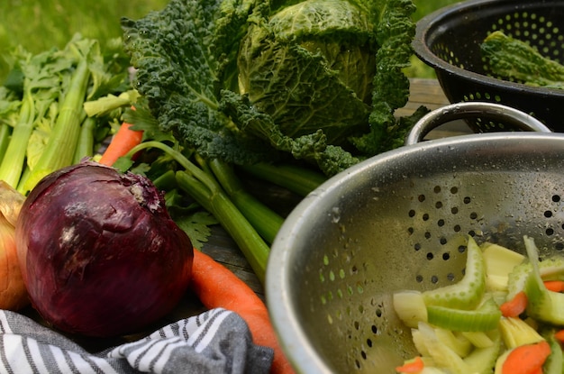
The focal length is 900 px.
Question: I need the width of the red onion at x=101, y=251.
Answer: 9.9 centimetres

Question: Judging by the image, how wide do you think the celery stalk at x=62, y=130 is?
Answer: 2.1 centimetres

Question: Guess how far the orange carrot at x=121, y=143 is from the lens.
Answer: 72.8 centimetres

